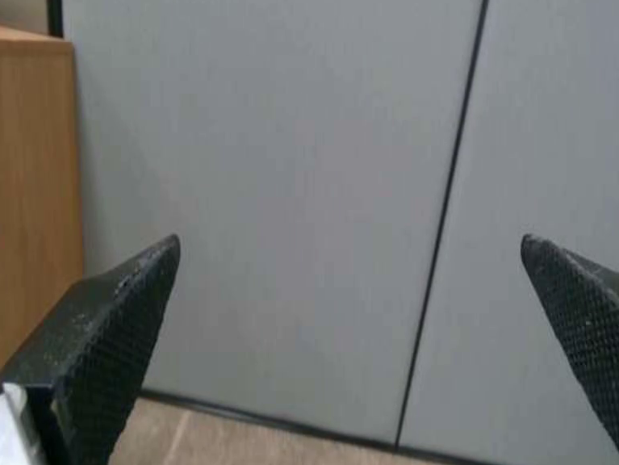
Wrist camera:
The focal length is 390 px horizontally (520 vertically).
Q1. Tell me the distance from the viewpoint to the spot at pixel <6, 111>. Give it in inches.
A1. ~17 in

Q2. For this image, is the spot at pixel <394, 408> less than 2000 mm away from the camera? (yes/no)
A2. yes

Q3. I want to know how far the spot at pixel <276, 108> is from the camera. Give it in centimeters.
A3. ~52 cm

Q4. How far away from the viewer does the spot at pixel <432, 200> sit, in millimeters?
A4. ~527 mm

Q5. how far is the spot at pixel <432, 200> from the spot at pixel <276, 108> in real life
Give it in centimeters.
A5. ~23 cm

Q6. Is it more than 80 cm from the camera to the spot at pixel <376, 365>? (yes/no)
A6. no

